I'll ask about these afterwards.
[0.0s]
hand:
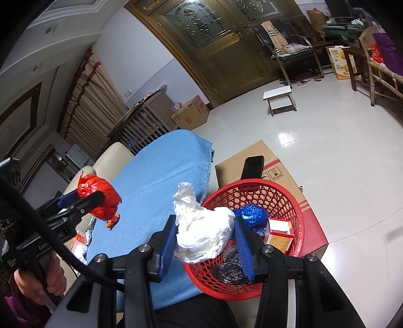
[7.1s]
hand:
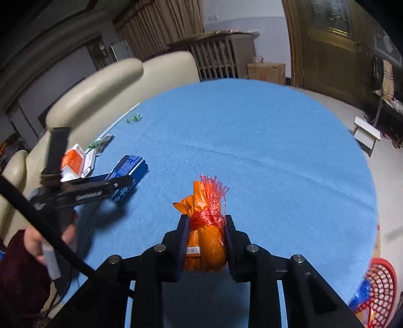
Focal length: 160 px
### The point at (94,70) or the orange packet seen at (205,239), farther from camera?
The point at (94,70)

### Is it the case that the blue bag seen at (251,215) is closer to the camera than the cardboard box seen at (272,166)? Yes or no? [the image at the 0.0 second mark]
Yes

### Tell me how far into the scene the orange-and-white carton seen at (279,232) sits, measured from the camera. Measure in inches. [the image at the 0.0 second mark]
9.6 in

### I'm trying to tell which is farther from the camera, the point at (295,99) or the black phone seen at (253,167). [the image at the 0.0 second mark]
The point at (295,99)

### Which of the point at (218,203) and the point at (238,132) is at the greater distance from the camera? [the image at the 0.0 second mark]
The point at (238,132)

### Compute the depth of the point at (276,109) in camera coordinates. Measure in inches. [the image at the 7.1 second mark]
12.8 in

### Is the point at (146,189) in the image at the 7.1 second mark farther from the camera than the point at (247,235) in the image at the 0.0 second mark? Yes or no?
Yes

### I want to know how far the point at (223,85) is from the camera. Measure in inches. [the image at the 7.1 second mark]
19.6 in

